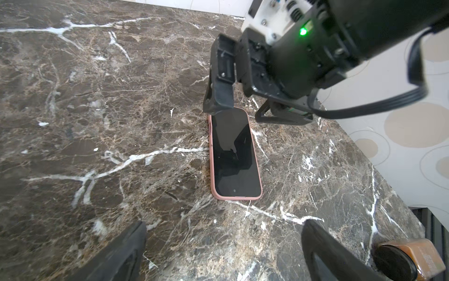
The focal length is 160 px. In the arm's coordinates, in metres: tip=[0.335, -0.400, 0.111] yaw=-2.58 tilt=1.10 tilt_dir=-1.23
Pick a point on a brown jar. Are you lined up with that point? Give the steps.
Brown jar: pixel (407, 260)
Going straight down, the gripper lands at: (184, 241)
Error right in the picture ≈ 0.314 m
Error up in the picture ≈ -0.019 m
Picture right, in the arm's axes = (cos(yaw), sin(yaw)) = (cos(-2.58), sin(-2.58)) = (-0.846, -0.533)
Picture up, in the arm's axes = (-sin(yaw), cos(yaw)) = (0.533, -0.846)
Move = error right · picture right + error up · picture up = 0.314 · (-0.846, -0.533) + (-0.019) · (0.533, -0.846) = (-0.276, -0.151) m
Target = tip + move = (0.335, -0.400) + (-0.276, -0.151) = (0.059, -0.551) m
Length of the move = √((-0.276)² + (-0.151)²) = 0.315 m
Lined up (within 0.02 m)? 0.315 ≥ 0.02, so no
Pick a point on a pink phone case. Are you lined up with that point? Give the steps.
Pink phone case: pixel (215, 194)
Going straight down, the gripper lands at: (184, 241)
Error right in the picture ≈ 0.032 m
Error up in the picture ≈ 0.047 m
Picture right, in the arm's axes = (cos(yaw), sin(yaw)) = (cos(-2.58), sin(-2.58)) = (-0.846, -0.533)
Picture up, in the arm's axes = (-sin(yaw), cos(yaw)) = (0.533, -0.846)
Move = error right · picture right + error up · picture up = 0.032 · (-0.846, -0.533) + 0.047 · (0.533, -0.846) = (-0.002, -0.057) m
Target = tip + move = (0.335, -0.400) + (-0.002, -0.057) = (0.333, -0.457) m
Length of the move = √((-0.002)² + (-0.057)²) = 0.057 m
Lined up (within 0.02 m)? 0.057 ≥ 0.02, so no
